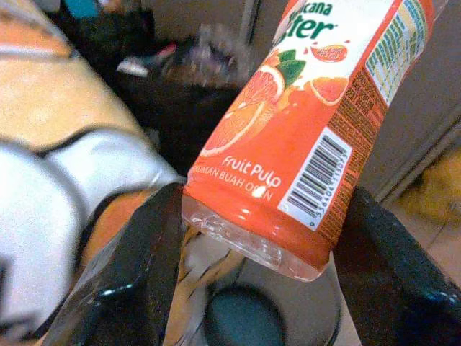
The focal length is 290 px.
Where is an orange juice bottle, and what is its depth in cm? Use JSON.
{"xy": [274, 174], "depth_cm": 7.9}
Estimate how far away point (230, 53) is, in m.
0.824
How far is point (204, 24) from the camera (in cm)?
95.9
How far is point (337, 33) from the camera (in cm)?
9.3
